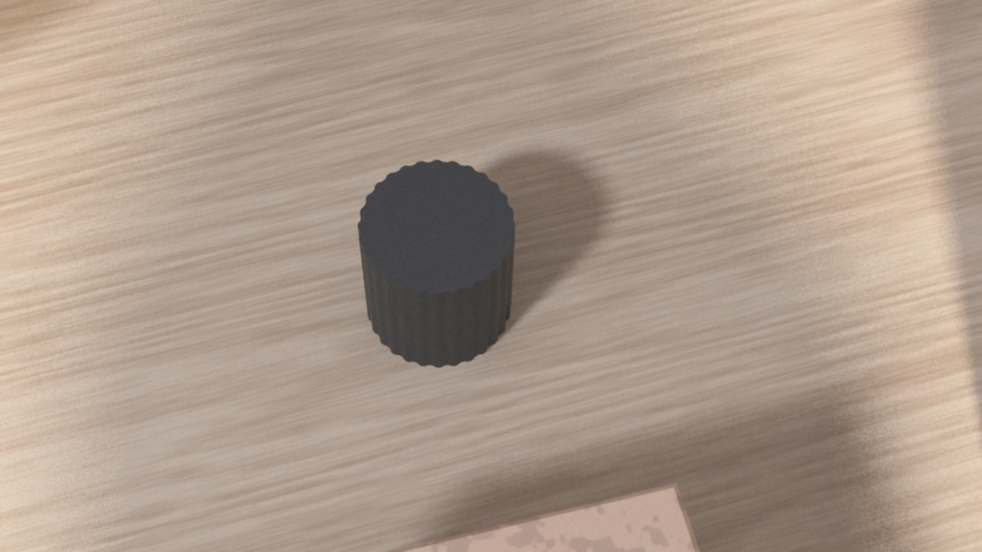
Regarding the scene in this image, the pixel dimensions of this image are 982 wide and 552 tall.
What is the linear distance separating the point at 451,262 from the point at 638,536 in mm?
71

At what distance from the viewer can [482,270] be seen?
262mm

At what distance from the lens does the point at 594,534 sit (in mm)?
208

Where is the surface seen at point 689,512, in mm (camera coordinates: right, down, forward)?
(34, 41, 271)

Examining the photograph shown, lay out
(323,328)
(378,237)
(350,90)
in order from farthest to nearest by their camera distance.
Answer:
(350,90), (323,328), (378,237)

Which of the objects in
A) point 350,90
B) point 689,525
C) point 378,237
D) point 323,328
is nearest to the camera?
point 689,525

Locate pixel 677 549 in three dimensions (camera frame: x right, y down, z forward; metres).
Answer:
(0.025, 0.036, 0.207)

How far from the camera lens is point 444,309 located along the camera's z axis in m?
0.27

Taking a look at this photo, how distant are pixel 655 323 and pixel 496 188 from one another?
0.139ft

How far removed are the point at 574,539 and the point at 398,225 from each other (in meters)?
0.08

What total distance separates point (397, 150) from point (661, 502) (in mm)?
119

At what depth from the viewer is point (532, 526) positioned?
20.8cm

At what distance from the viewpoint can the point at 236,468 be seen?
273 mm

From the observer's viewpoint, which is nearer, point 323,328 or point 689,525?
point 689,525

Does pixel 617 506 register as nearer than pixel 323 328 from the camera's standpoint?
Yes

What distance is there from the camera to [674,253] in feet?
0.97

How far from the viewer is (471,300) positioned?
0.868 ft

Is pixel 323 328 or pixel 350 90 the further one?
pixel 350 90

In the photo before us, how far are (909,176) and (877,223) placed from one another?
0.01 meters

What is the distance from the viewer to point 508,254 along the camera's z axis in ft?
0.86

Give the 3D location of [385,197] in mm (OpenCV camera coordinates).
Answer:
(-18, -14, 269)

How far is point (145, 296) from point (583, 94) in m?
0.10

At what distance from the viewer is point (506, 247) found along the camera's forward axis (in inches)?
10.39
